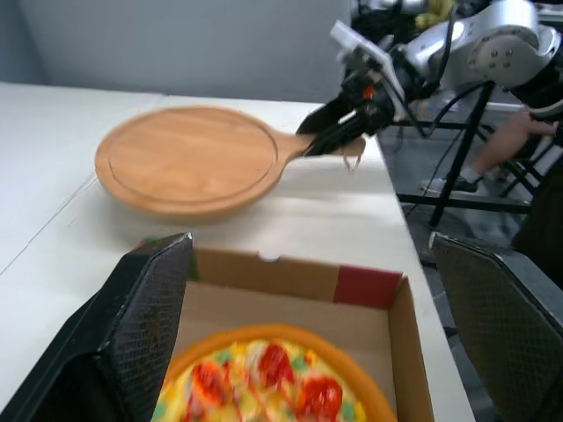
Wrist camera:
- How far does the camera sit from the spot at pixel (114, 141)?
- Looks like 39.0cm.
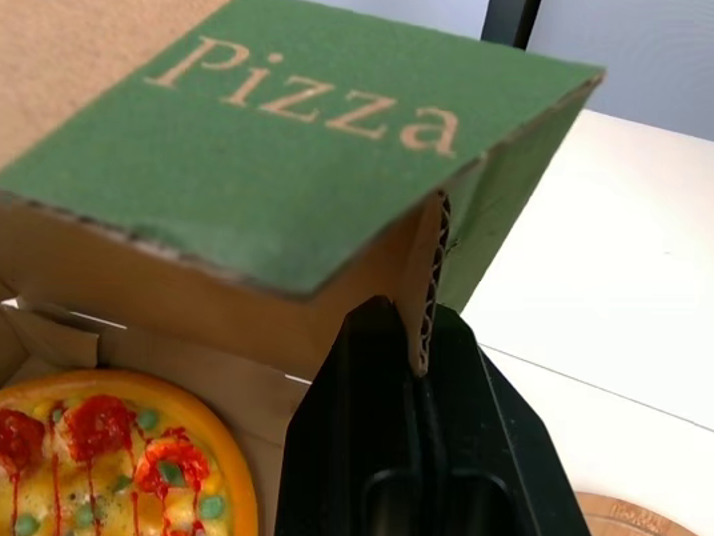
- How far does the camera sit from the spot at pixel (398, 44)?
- Looks like 7.4cm.
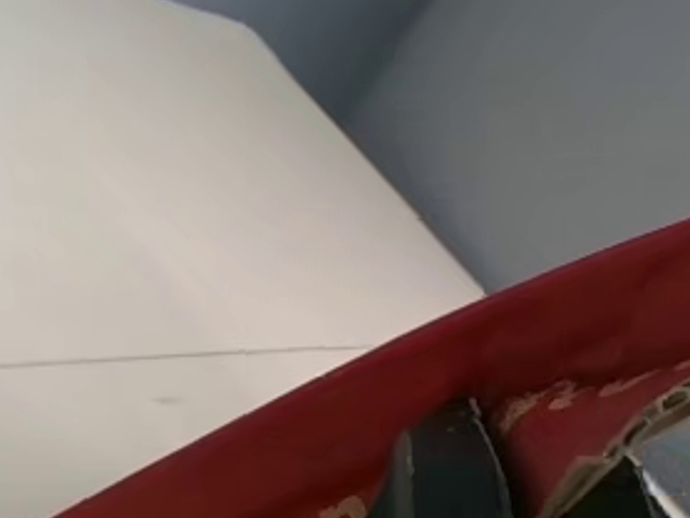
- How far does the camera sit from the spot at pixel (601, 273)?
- Looks like 8.8cm.
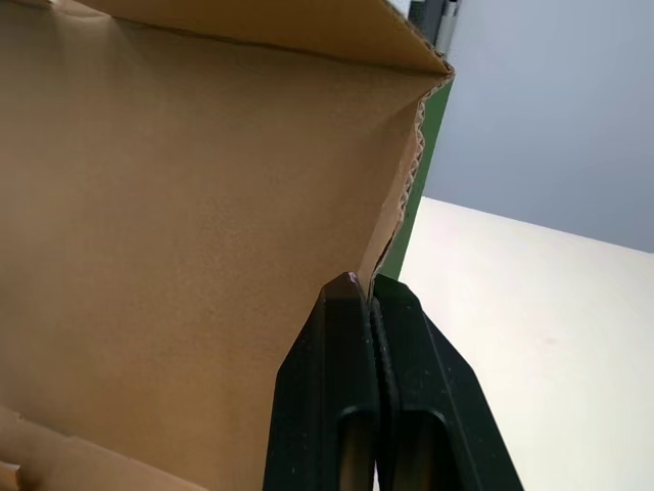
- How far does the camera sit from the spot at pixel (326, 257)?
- Looks like 12.6cm.
